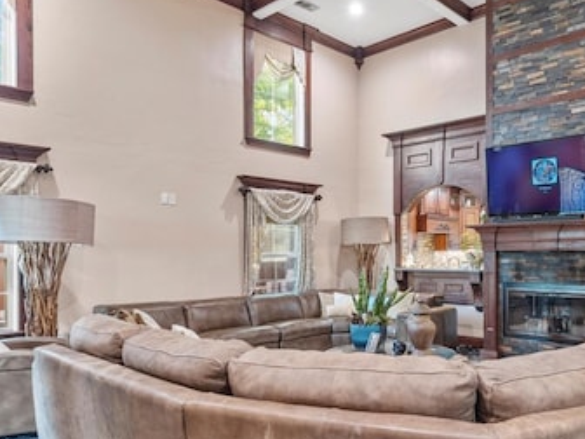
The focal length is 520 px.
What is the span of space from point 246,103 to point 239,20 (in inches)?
38.4

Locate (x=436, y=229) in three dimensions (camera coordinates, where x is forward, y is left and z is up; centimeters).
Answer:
(790, -226, -15)

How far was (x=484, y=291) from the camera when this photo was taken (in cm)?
557

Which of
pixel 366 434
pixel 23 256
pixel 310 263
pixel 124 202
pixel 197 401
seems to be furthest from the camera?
pixel 310 263

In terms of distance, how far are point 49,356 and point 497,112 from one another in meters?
5.11

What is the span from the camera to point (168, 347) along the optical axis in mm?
1916

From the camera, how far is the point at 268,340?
512 centimetres

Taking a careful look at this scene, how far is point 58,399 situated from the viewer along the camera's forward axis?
93.9 inches

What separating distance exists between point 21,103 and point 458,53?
4.92 meters

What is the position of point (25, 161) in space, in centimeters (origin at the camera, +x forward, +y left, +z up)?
(498, 223, 47)

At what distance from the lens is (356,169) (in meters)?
7.80

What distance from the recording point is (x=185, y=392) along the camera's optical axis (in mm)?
1637

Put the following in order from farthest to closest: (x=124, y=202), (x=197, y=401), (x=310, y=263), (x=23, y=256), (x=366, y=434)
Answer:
(x=310, y=263)
(x=124, y=202)
(x=23, y=256)
(x=197, y=401)
(x=366, y=434)

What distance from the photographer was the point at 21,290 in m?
4.91

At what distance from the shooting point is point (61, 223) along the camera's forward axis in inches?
158

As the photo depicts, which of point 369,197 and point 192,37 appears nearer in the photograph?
point 192,37

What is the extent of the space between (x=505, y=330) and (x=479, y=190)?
6.21ft

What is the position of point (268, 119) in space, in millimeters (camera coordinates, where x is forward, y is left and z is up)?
(6964, 244, 1258)

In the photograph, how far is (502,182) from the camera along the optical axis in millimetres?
5624

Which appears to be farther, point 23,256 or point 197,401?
point 23,256

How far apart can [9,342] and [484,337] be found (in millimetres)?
4429

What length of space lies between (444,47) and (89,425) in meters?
6.35
